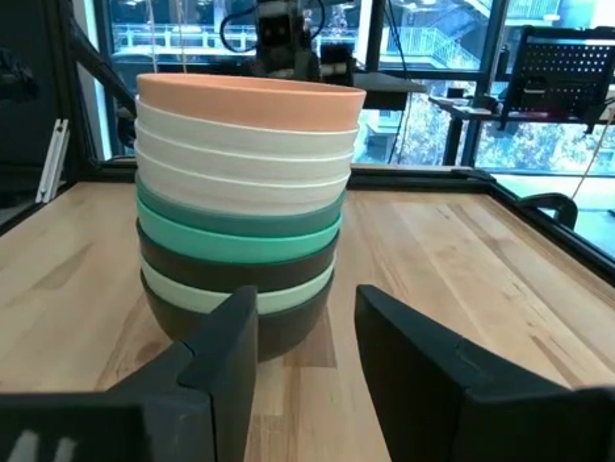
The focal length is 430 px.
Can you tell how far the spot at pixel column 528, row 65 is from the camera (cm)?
216.0cm.

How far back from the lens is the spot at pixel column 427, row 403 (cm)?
7.0cm.

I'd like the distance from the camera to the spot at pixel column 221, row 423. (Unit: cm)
6.3cm.

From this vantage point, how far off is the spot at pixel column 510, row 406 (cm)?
5.1cm.

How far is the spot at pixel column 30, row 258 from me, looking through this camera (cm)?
47.2cm.

